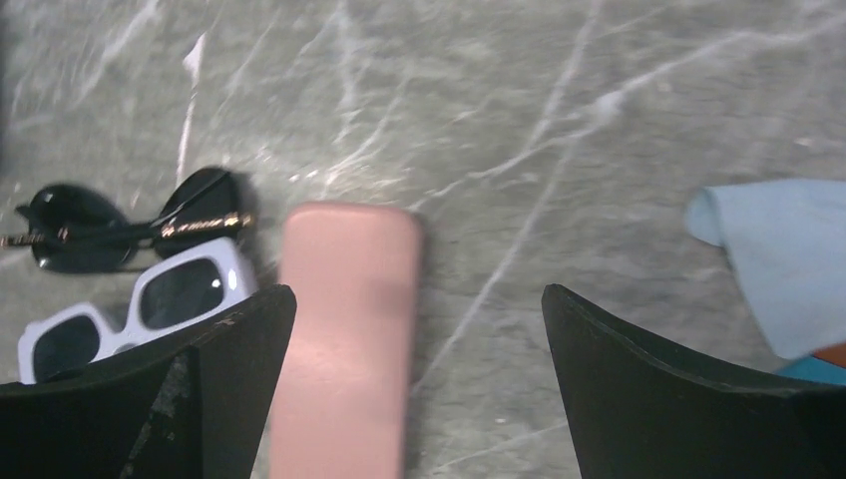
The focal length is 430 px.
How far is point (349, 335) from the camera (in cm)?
21.5
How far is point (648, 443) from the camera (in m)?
0.08
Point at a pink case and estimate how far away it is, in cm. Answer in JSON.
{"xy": [350, 243], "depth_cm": 21.5}
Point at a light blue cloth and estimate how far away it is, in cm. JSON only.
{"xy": [773, 220], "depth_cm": 21.8}
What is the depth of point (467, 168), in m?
0.24
